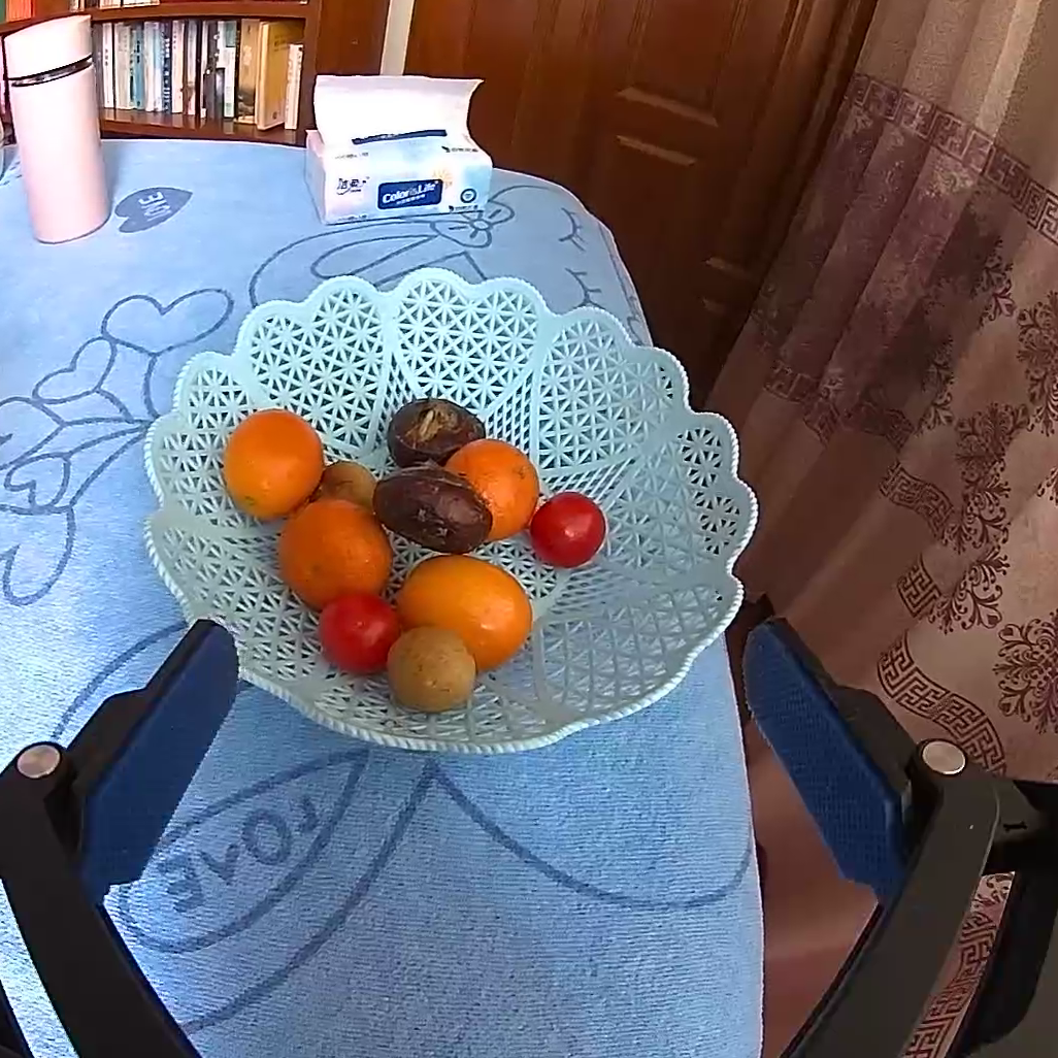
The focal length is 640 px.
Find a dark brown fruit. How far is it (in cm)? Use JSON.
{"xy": [426, 505], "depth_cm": 19.8}
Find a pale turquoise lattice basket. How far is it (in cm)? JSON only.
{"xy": [597, 408], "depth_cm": 28.1}
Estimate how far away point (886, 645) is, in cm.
59.0
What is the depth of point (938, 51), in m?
0.47
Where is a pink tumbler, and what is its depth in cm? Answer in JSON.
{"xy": [47, 59], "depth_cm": 27.5}
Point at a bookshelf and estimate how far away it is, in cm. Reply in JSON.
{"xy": [334, 7], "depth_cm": 85.5}
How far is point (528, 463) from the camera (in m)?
0.24
